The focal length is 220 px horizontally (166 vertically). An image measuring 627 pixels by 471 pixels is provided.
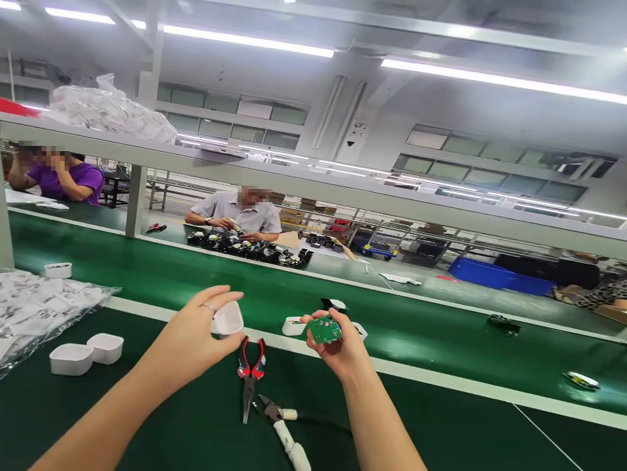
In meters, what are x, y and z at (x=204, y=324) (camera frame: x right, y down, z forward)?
(-0.093, 0.102, 0.172)

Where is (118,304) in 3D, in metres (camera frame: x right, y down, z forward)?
(-0.400, 0.193, 0.374)

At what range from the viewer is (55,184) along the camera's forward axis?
3.329 ft

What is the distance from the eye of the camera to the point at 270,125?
5.11 metres

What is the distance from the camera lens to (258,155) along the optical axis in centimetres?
384.1

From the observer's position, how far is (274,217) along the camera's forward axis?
1359 millimetres

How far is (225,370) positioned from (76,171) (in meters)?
1.60

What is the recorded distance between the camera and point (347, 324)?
31.3 centimetres

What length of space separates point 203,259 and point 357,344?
2.393 ft

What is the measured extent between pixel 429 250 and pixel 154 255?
7.29 metres

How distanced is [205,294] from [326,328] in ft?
0.60

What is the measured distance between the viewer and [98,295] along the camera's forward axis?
0.36 m

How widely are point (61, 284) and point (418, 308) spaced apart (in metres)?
1.07

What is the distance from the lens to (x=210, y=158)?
33.6 cm

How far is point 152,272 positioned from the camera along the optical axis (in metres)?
0.73

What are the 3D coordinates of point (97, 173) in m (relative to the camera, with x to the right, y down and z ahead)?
(-1.362, -0.525, 1.096)

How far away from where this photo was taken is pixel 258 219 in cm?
127.5
